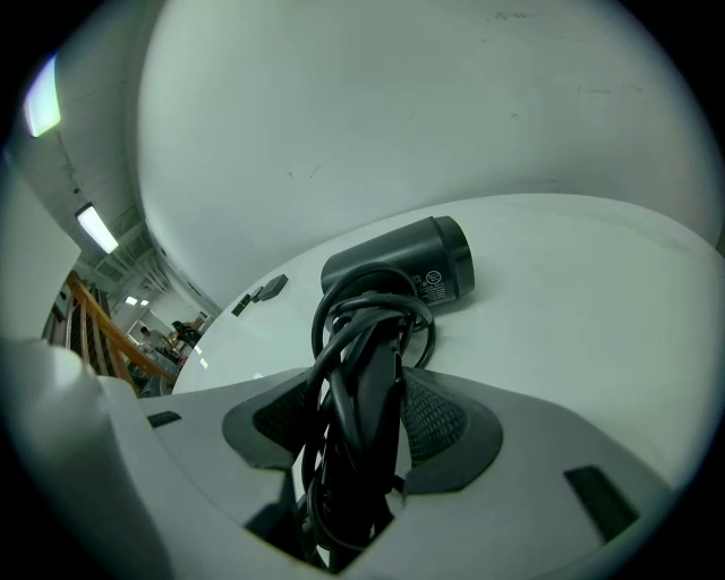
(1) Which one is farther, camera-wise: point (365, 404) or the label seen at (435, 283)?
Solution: It would be the label seen at (435, 283).
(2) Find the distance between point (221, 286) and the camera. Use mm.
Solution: Looks like 1144 millimetres.
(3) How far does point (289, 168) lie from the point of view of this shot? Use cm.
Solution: It's 38.2 centimetres away.
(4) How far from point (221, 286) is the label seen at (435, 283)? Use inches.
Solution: Approximately 61.7 inches.
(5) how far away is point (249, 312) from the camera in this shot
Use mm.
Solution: Roughly 401 millimetres from the viewpoint.
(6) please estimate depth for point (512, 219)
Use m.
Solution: It's roughly 0.184 metres from the lens.
